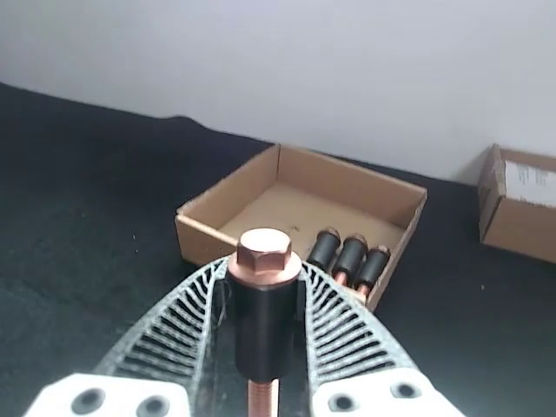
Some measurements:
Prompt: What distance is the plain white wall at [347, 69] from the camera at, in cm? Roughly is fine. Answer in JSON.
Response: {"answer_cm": 43}

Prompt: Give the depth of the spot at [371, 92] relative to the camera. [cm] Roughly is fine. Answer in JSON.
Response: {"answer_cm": 43}

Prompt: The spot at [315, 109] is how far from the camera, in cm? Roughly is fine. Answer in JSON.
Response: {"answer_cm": 46}

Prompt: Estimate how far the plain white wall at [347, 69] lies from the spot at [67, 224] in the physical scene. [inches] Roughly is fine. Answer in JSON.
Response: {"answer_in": 13}

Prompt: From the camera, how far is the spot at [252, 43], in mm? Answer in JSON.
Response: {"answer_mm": 445}

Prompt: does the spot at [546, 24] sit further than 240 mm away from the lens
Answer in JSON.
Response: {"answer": true}

